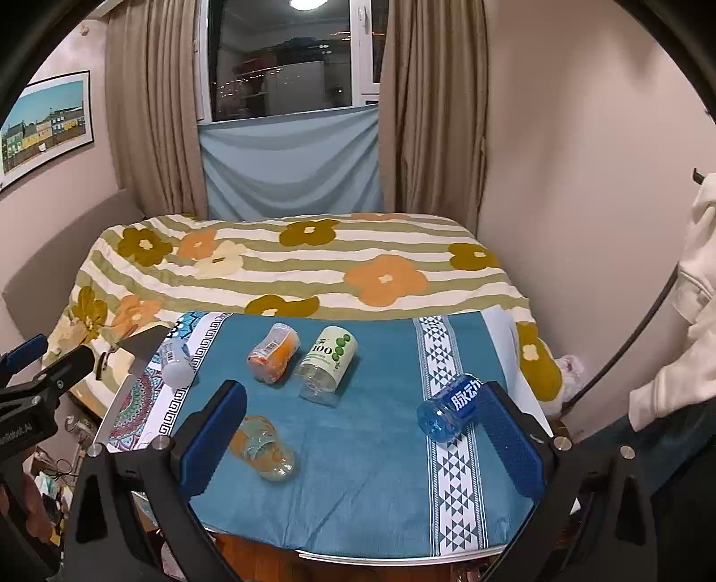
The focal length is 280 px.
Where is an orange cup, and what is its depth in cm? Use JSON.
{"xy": [273, 353], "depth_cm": 39.3}
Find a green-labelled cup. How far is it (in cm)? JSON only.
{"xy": [329, 356], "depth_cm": 37.9}
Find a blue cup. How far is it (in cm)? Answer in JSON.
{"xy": [450, 408], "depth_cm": 30.7}
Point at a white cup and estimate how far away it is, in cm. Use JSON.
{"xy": [176, 361], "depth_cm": 36.9}
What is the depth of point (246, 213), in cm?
157.3
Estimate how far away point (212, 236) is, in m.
1.19
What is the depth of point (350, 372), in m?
0.43
